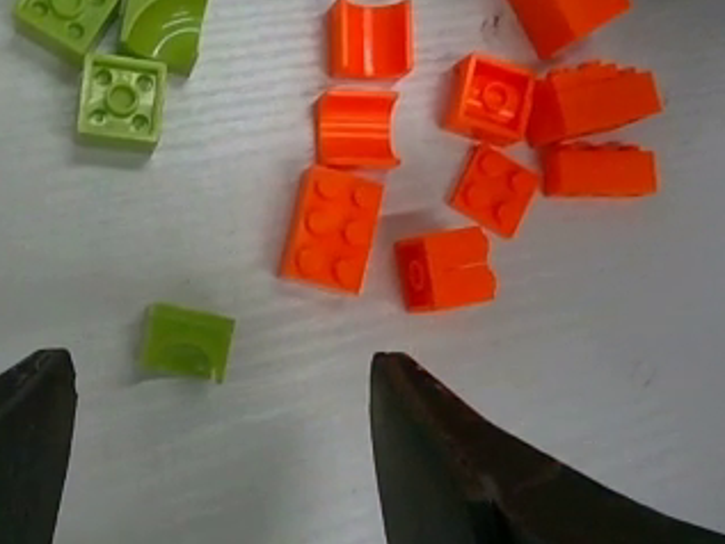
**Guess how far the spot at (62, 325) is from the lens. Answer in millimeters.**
174

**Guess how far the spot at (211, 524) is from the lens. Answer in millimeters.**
180

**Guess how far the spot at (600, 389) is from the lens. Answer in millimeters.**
209

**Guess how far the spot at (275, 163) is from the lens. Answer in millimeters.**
190

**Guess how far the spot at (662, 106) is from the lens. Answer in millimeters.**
220

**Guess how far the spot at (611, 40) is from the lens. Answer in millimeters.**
217

